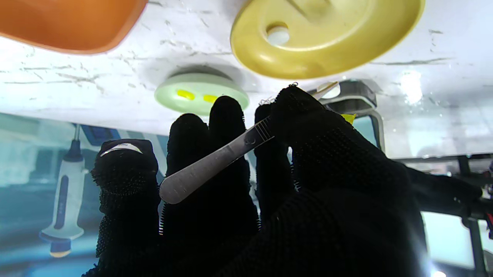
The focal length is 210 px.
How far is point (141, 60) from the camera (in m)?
0.184
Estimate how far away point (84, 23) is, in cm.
10.2
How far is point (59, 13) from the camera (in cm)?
10.0
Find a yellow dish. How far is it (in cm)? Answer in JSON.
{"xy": [329, 35], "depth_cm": 14.1}
